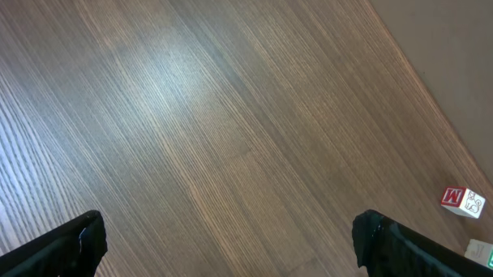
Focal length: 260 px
Q: What's the camera depth reading for the cube at (461, 200)? (Unit: mm)
A: 349 millimeters
Q: To get my fingers lined up with the cube at (461, 200), which way and how far do I move sideways? (Unit: mm)
A: right: 306 millimeters
